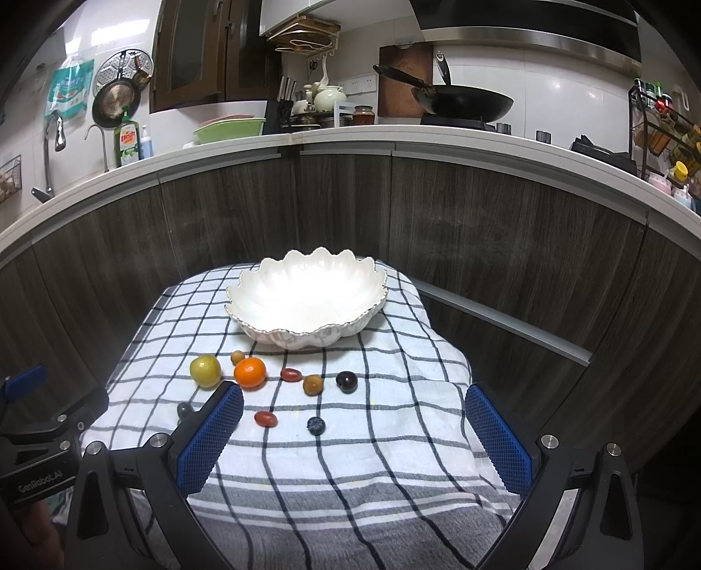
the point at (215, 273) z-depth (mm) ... 639
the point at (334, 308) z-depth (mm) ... 501
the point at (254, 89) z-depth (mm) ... 1043
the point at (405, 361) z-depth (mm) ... 371
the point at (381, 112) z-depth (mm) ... 1034
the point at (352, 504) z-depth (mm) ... 212
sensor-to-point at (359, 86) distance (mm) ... 1041
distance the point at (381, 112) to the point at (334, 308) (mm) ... 1052
